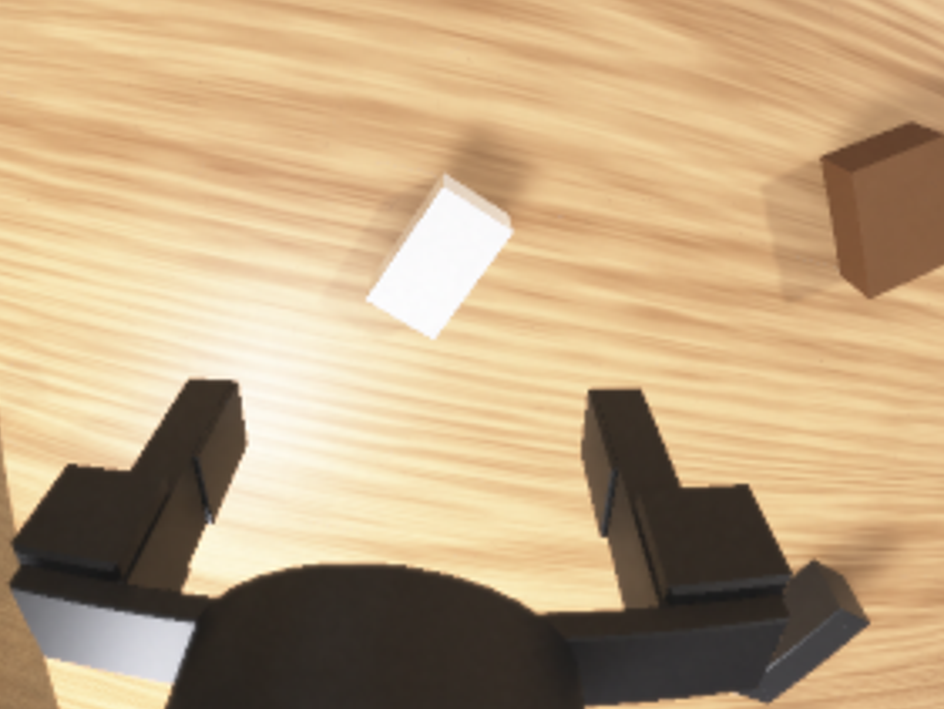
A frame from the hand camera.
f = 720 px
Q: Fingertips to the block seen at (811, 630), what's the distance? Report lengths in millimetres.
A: 283 mm
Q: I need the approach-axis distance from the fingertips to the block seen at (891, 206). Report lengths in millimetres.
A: 91 mm
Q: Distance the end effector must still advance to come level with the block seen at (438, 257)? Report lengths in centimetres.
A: 9.3 cm
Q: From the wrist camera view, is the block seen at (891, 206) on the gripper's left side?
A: no
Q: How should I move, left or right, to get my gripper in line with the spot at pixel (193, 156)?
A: left
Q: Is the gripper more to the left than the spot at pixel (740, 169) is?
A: yes
